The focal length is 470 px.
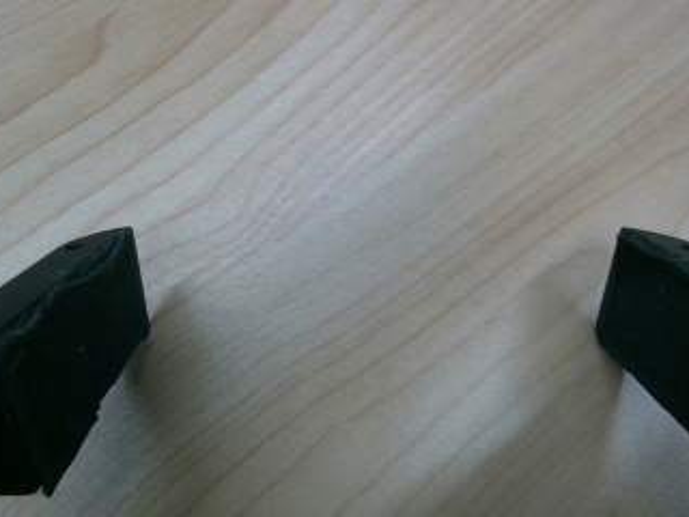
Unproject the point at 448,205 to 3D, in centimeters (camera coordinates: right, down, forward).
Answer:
(2.4, -1.2, 10.7)

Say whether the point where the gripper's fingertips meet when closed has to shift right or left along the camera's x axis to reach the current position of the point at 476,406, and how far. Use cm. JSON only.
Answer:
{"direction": "right", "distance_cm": 1.7}

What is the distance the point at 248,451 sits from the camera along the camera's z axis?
8.7cm

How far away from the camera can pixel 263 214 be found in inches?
4.16

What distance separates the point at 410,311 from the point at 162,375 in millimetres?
52

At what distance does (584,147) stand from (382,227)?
0.179 ft

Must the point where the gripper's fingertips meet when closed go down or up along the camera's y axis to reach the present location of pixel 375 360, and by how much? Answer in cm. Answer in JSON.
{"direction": "down", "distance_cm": 1.8}

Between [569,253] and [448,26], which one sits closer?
[569,253]

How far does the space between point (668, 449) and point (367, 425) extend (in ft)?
0.19

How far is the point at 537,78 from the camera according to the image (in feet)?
0.40

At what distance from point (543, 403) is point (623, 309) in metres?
0.02

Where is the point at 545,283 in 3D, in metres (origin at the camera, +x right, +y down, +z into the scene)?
(0.043, 0.005, 0.101)

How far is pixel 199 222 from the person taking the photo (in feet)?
0.34

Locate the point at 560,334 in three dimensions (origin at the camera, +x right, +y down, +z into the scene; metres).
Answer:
(0.045, 0.016, 0.096)

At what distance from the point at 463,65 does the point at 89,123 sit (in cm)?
9.6

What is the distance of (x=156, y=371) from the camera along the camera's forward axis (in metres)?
0.09

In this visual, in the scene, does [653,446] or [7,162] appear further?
[7,162]

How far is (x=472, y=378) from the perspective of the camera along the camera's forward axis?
0.09 m

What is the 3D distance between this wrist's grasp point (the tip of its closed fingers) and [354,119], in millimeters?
37

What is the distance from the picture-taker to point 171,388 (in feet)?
0.30

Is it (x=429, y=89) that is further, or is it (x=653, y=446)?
(x=429, y=89)

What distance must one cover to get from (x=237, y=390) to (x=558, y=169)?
0.09 meters

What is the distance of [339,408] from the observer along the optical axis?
0.296 feet

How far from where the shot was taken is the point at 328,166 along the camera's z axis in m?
0.11

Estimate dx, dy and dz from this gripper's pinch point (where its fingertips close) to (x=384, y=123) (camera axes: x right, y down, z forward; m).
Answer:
(0.001, -0.035, 0.004)
